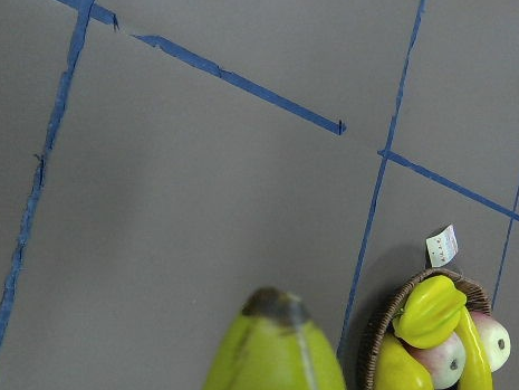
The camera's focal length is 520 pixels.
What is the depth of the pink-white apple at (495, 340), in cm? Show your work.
Physical size ≈ 6.6 cm
Endpoints: (486, 314), (504, 363)
Apparent size = √((504 - 486)² + (363 - 314)²) = 52 px
Depth = focal length × physical size / apparent size = 520 × 6.6 / 52 = 66.0 cm
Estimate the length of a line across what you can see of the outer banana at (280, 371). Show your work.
Physical size ≈ 3.6 cm
Endpoints: (210, 371), (340, 371)
Apparent size = 340 - 210 = 130 px
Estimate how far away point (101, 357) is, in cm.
40.4
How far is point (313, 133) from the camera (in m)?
0.526
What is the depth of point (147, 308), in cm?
42.6
